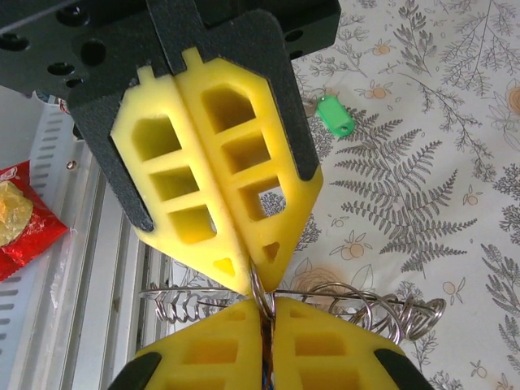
Question: what's the in-plane offset to the green key from the tool tip's line
Answer: Right by 7.0 cm, then up by 0.9 cm

Question: How far should I advance the hand so its fingertips are level with the green key?
Answer: Roughly 21.5 cm

